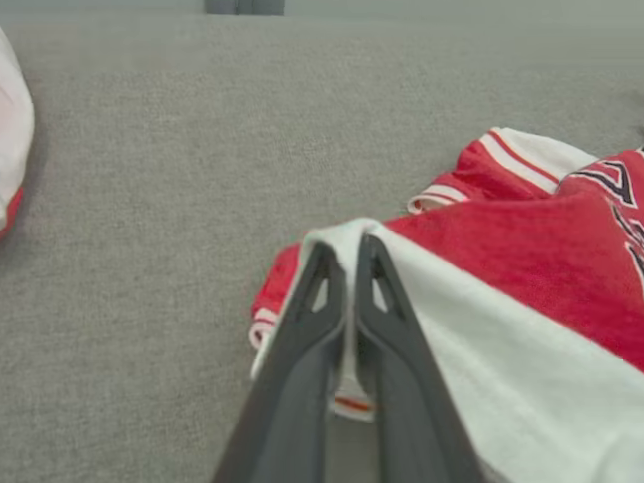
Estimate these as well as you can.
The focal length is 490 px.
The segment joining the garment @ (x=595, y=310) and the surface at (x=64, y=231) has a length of 221 millimetres.
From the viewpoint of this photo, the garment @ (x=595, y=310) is 187 millimetres away.
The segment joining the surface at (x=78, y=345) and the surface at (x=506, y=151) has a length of 225 millimetres.
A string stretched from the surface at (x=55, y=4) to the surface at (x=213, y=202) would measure 527 millimetres.
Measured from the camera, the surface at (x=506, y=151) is 262 millimetres away.
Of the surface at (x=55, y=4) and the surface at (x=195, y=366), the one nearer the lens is the surface at (x=195, y=366).
